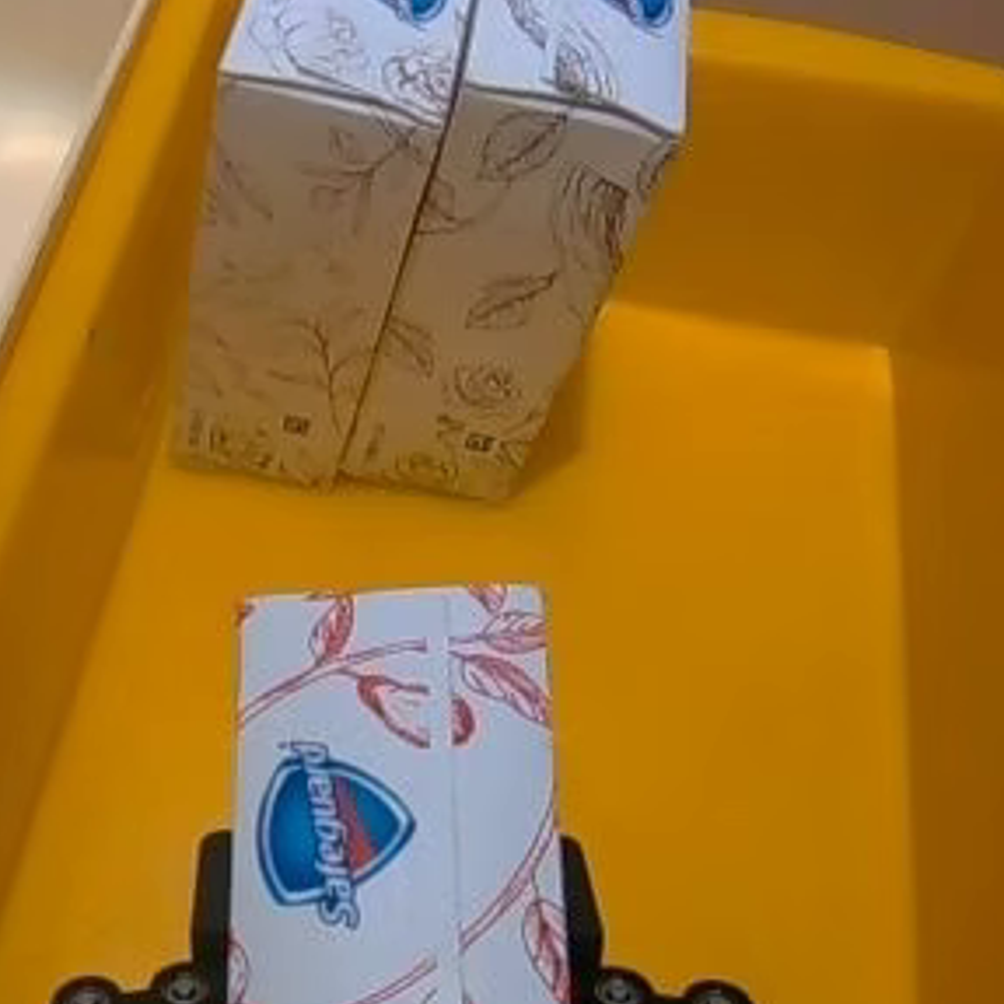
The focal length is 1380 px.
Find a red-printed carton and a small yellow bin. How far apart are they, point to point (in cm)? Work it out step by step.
Red-printed carton: at (397, 767), depth ~ 14.7 cm
Small yellow bin: at (774, 648), depth ~ 27.6 cm
Offset across the image ~ 8.5 cm
Depth offset = 27.6 - 14.7 = 12.9 cm
Distance = sqrt(offset across the image**2 + depth offset**2) = sqrt(8.5**2 + 12.9**2) = 15.4 cm
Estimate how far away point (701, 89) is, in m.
0.27
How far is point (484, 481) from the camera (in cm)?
28.1
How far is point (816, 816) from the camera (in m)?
0.26
